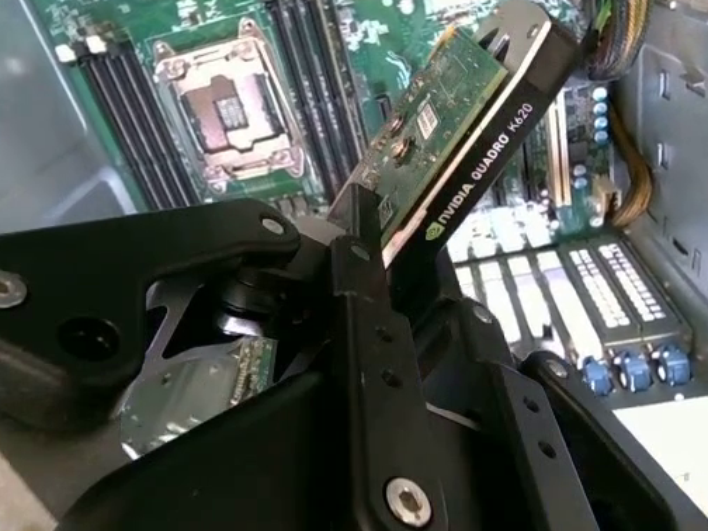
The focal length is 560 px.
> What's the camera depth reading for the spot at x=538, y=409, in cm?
9.0 cm
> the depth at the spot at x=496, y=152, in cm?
12.5 cm
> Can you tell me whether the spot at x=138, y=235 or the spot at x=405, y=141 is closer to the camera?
The spot at x=138, y=235
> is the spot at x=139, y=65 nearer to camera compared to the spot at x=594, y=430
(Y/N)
N
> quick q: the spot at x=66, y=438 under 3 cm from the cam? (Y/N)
N
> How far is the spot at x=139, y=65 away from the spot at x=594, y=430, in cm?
33.2 cm
